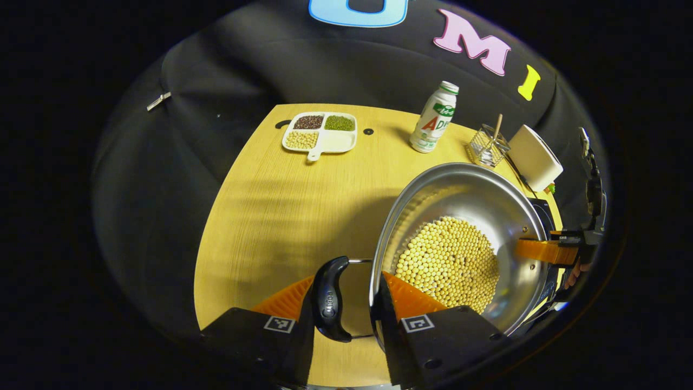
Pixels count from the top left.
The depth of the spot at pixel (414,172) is 33.5 centimetres.
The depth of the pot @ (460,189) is 19.1 centimetres.
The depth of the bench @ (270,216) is 25.8 centimetres.
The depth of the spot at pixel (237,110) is 44.7 centimetres.
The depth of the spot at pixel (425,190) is 17.0 centimetres.
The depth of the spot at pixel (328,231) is 25.5 centimetres.
